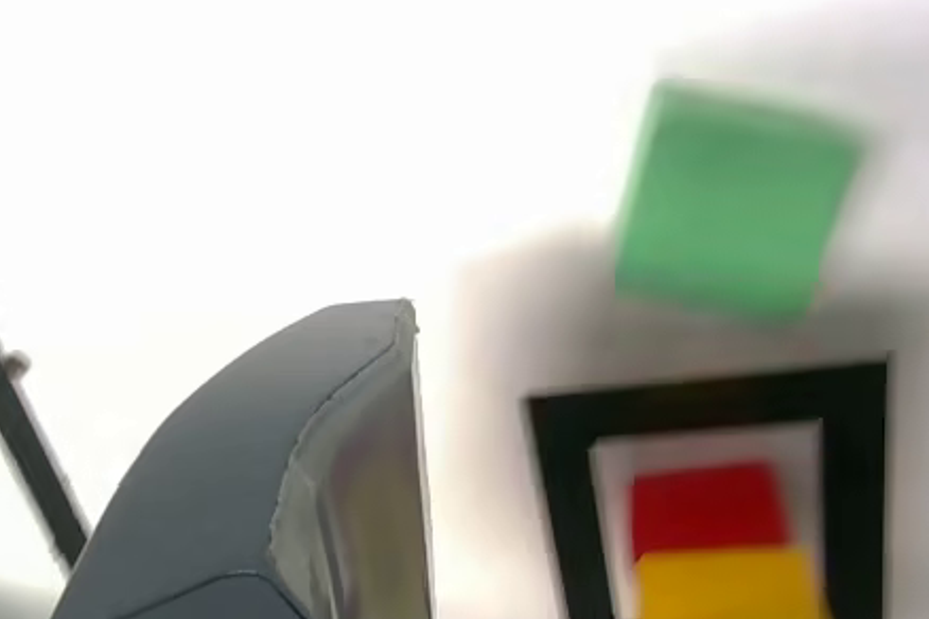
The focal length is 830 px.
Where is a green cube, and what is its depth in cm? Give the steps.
Location: (739, 200)
Edges: (628, 180), (830, 232)
Span in the image = sqrt((830 - 628)**2 + (232 - 180)**2) = 209 px
True span ~ 4.1 cm
Distance = focal length * true span / span in the image = 830 * 4.1 / 209 = 16.3 cm
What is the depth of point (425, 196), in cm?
22.1
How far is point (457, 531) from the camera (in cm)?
27.0
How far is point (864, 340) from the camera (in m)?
0.212
